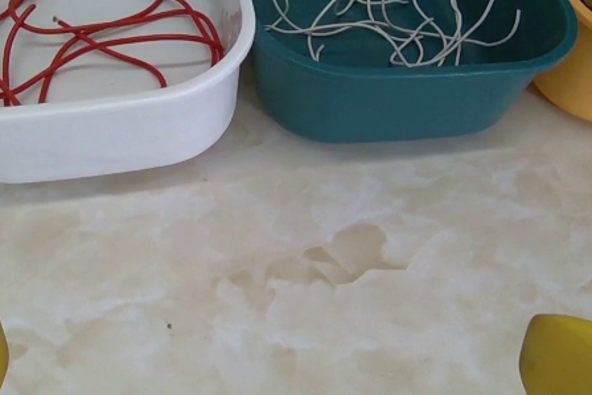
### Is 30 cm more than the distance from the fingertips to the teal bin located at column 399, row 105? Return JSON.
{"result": true}

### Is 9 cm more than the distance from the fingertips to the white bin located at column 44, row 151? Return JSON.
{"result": false}

